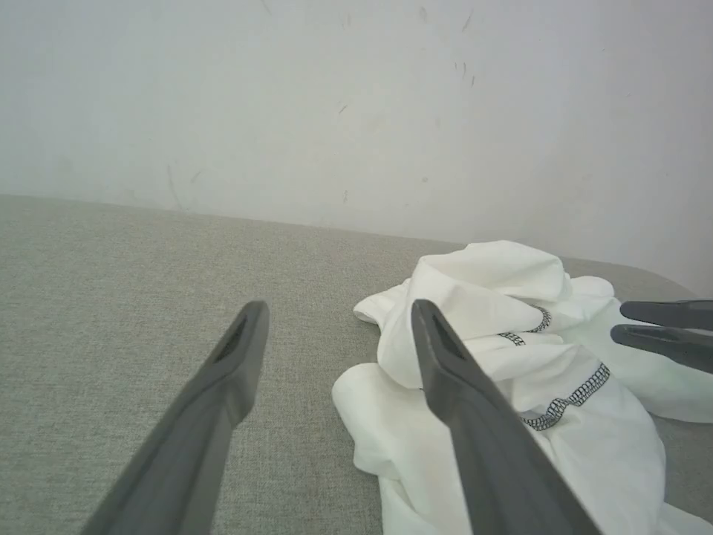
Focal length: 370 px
Guess how far the pale wall seen at (325, 96) is from the lens.
Answer:
50.5 centimetres
Guess how far the point at (140, 157) is from the lens.
Answer:
51.4 centimetres
Guess how far the point at (278, 113) is from the lens.
Answer:
50.9 centimetres
Guess how far the point at (130, 400) is from the lens.
Answer:
19.3 centimetres
Guess how far the point at (238, 365) is from the lens.
Answer:
8.0 centimetres
